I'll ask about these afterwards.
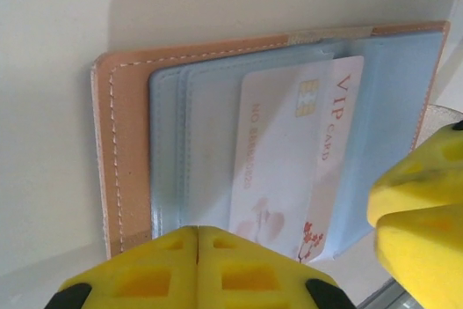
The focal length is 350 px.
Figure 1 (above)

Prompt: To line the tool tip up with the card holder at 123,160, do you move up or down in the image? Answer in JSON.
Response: {"estimate": "up"}

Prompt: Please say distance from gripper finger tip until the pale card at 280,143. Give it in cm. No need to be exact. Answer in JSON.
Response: {"estimate_cm": 4}

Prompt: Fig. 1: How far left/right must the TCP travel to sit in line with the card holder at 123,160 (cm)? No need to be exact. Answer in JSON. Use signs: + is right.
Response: {"right_cm": -2}

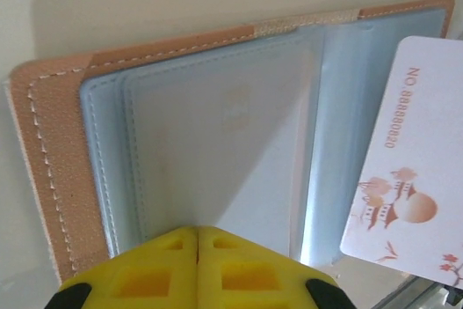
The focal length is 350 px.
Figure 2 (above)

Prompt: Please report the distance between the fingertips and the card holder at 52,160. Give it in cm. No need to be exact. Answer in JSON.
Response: {"estimate_cm": 5}

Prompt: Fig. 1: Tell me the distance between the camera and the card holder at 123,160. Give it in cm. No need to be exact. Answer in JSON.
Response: {"estimate_cm": 8}

